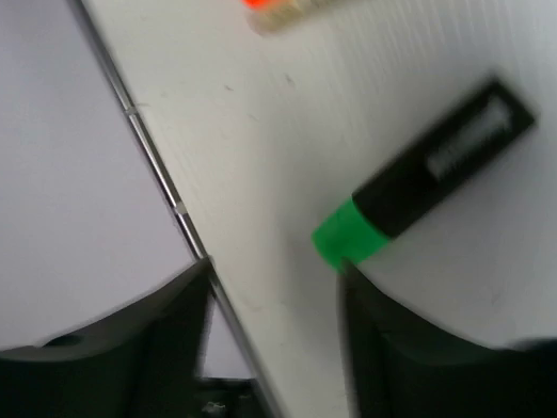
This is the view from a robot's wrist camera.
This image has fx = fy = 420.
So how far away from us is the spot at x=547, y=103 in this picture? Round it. 14 centimeters
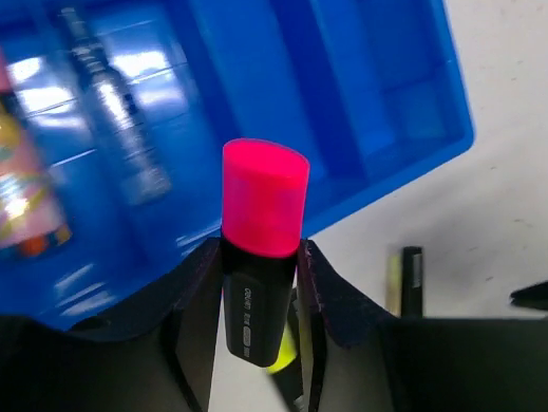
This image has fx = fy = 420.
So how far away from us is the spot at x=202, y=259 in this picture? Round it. 12 centimeters
